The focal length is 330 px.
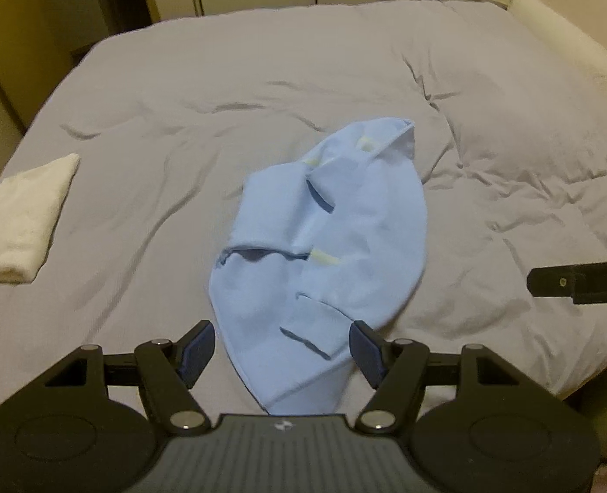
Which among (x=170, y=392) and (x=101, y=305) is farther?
(x=101, y=305)

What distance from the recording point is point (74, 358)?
0.080 m

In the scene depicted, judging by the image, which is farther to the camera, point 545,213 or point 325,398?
point 545,213

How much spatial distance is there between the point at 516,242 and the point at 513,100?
0.387m

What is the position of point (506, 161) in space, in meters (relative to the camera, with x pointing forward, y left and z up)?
(0.568, -0.418, 0.175)

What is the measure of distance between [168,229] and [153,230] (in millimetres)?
27

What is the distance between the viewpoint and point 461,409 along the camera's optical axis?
2.47 inches

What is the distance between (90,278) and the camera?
1.441 ft

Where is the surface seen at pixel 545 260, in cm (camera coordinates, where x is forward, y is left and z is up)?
(45.5, -41.8, -2.1)

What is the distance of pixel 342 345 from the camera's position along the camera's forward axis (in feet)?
1.174

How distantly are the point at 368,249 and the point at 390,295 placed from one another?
0.064 m

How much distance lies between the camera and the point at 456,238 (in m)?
0.489

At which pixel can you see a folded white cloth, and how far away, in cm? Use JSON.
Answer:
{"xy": [23, 223], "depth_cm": 45.0}

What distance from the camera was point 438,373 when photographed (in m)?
0.092

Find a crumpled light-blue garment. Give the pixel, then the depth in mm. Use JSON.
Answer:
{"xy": [324, 249], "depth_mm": 435}

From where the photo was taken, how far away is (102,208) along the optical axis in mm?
518

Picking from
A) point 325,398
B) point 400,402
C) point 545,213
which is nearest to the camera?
point 400,402

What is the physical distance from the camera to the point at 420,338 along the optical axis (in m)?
0.392

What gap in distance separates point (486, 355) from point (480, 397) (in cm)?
2.5
